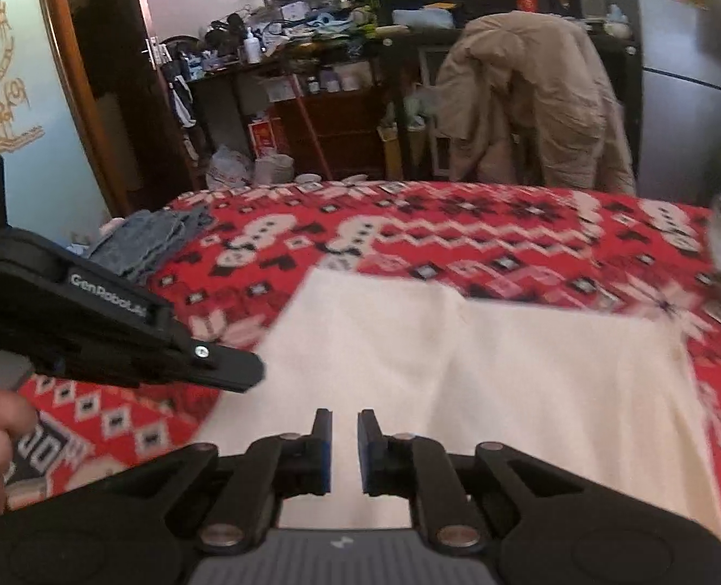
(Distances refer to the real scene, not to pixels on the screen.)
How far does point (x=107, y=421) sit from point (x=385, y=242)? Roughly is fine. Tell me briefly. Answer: Somewhere around 12 inches.
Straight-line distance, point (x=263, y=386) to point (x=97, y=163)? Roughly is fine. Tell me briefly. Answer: 72 inches
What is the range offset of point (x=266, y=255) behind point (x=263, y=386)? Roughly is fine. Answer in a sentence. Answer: My estimate is 8 inches.
